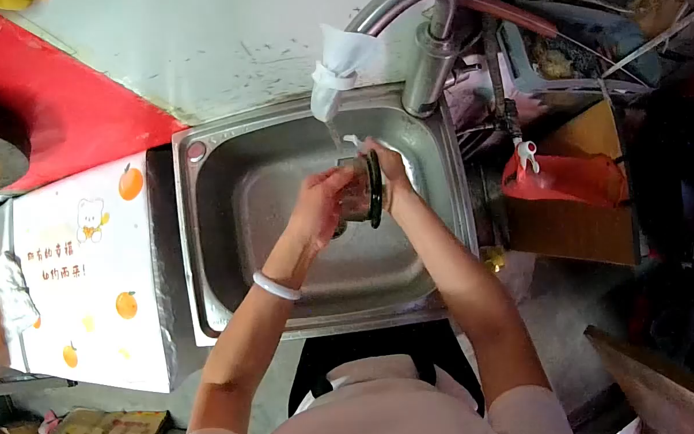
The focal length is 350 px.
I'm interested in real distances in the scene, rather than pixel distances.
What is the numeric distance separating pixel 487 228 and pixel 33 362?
1.54 meters

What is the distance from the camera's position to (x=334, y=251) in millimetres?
743

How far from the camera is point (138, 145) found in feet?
1.91

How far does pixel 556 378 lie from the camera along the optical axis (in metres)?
1.21

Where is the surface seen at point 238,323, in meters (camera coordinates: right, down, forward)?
(-0.126, 0.125, 0.388)

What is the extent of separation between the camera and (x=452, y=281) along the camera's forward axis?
1.321 ft

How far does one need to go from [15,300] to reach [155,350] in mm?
470

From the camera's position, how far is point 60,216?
609 mm

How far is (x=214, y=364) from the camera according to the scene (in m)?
0.36

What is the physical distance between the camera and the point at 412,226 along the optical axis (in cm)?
43.9

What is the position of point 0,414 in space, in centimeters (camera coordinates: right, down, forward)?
(-202.4, 116.1, 106.5)

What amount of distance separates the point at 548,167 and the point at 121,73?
993 mm

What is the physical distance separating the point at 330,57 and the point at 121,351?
67.6 centimetres

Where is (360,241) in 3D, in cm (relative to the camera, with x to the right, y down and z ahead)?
(2.8, 5.0, 74.3)

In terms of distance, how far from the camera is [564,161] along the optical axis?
0.77 m

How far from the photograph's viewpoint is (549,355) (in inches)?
47.77

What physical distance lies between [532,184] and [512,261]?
0.60 metres

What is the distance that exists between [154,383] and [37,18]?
93.6 centimetres
